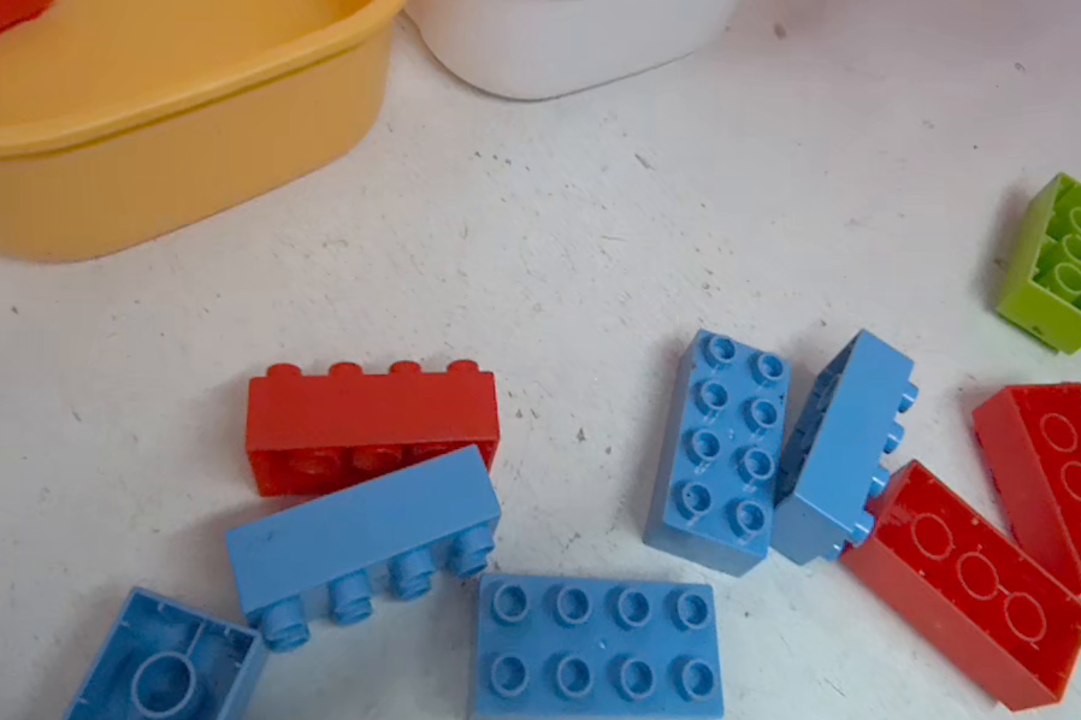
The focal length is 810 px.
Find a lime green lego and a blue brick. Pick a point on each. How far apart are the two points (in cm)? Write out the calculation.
Lime green lego: at (1077, 225), depth ≈ 32.4 cm
Blue brick: at (596, 651), depth ≈ 20.4 cm
Offset in the image plane ≈ 22.9 cm
Depth offset = 32.4 − 20.4 = 12.0 cm
Distance = √(offset in the image plane² + depth offset²) = √(22.9² + 12.0²) = 25.9 cm
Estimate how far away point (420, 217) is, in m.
0.28
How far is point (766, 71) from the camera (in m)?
0.35
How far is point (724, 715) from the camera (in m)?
0.20
